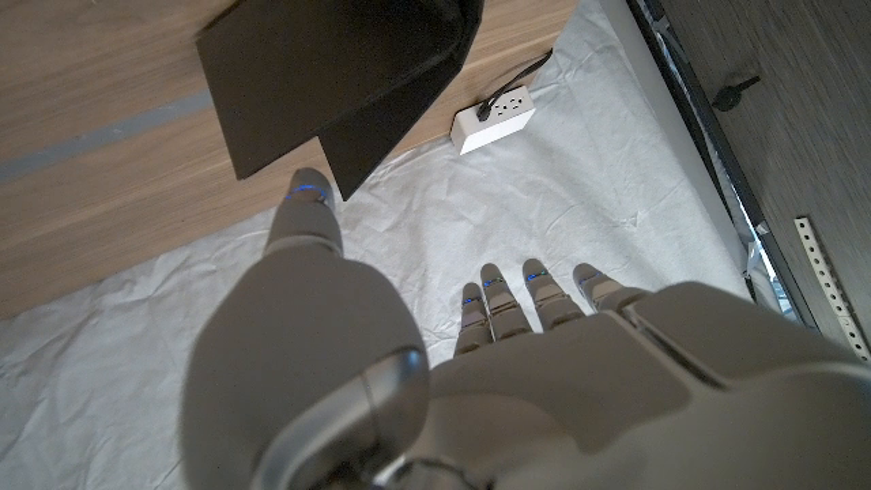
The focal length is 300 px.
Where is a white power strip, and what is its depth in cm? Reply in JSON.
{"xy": [477, 134], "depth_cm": 53.0}
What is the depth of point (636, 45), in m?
1.44
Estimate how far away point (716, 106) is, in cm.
132.7
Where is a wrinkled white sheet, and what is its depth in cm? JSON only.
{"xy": [573, 195], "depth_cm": 59.4}
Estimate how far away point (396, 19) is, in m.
0.19
